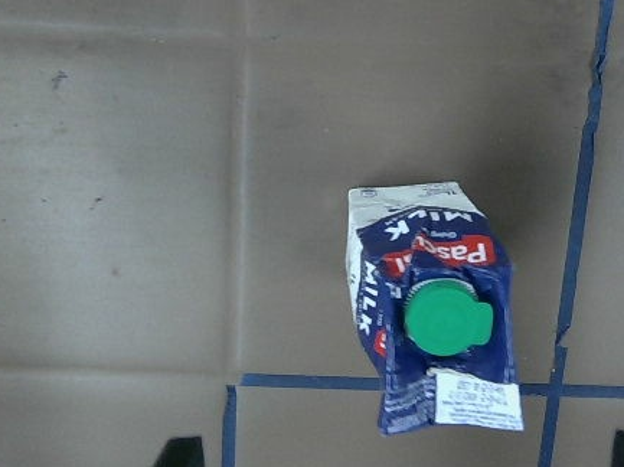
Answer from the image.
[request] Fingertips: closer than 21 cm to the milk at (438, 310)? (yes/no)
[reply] Yes.
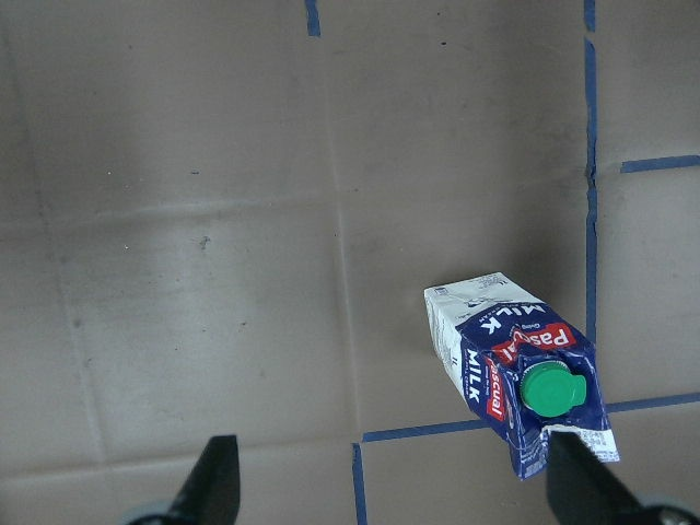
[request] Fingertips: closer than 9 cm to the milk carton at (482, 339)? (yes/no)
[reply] No.
